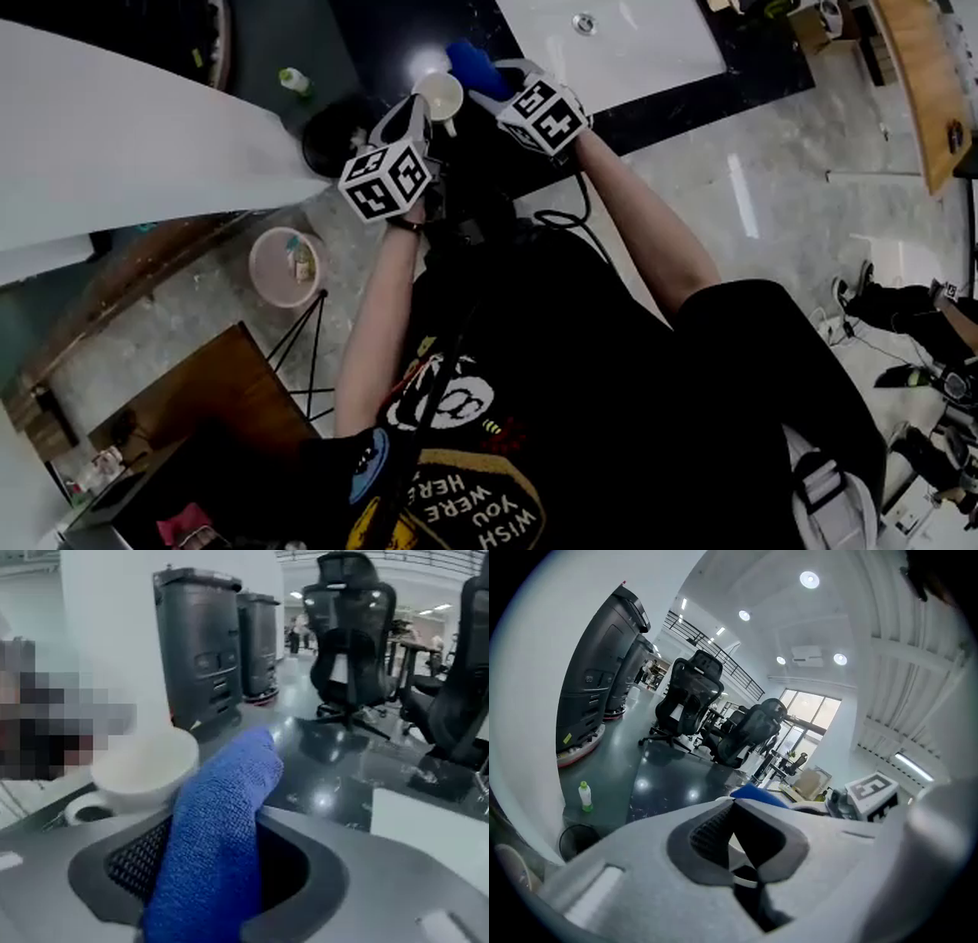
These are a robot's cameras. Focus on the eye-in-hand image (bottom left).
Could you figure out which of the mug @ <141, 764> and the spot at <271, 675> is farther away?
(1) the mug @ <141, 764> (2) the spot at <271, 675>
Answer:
2
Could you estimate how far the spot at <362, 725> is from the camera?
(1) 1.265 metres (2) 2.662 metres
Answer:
1
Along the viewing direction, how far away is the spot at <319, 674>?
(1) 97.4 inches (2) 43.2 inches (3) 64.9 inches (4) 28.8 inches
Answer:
2
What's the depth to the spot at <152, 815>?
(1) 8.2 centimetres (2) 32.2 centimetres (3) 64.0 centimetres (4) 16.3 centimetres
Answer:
1
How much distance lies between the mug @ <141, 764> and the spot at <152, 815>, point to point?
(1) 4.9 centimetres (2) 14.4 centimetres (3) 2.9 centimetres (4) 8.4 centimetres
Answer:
1
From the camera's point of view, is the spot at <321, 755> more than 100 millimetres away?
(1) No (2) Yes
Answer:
2
